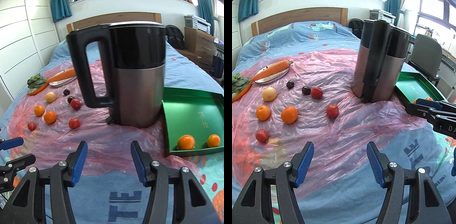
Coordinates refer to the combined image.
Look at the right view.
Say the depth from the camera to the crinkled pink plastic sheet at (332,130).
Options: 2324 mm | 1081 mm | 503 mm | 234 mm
234 mm
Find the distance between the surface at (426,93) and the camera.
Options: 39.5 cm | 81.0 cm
39.5 cm
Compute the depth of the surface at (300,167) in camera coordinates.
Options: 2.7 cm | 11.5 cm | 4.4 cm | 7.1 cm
7.1 cm
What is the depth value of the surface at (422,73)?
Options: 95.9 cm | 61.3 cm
95.9 cm
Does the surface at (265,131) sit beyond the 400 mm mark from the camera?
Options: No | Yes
No
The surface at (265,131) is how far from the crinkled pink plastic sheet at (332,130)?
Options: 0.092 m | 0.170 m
0.170 m
